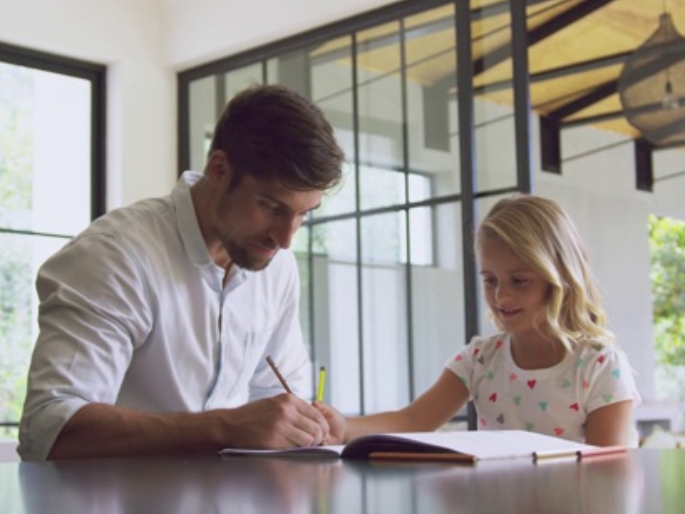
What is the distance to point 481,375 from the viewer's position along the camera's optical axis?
7.45 feet

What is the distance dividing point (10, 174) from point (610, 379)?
3159 mm

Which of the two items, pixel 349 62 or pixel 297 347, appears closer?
pixel 297 347

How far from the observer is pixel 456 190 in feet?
13.6

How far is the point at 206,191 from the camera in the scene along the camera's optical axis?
1909 mm

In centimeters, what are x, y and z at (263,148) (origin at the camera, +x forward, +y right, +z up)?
(182, -12, 17)

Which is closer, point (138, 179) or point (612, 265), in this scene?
point (138, 179)

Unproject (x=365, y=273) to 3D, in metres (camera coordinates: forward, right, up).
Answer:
(4.45, 0.09, -0.06)

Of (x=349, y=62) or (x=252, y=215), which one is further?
(x=349, y=62)

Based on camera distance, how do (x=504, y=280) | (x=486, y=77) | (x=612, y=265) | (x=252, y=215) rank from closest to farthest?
1. (x=252, y=215)
2. (x=504, y=280)
3. (x=486, y=77)
4. (x=612, y=265)

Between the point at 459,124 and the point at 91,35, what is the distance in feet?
5.33

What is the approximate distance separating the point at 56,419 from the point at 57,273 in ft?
0.83

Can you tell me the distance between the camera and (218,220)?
1.87 metres

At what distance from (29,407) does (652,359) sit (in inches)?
306

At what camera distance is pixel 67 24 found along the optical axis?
466 cm

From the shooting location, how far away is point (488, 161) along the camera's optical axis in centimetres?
406

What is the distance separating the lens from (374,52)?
14.6ft

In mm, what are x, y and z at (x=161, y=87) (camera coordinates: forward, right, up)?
(5044, -780, 730)

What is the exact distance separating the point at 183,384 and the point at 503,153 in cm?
238

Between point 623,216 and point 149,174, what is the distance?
4854mm

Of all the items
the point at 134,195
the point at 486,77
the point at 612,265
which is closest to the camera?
the point at 486,77

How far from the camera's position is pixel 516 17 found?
13.1 feet

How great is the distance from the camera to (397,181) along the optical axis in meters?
4.35
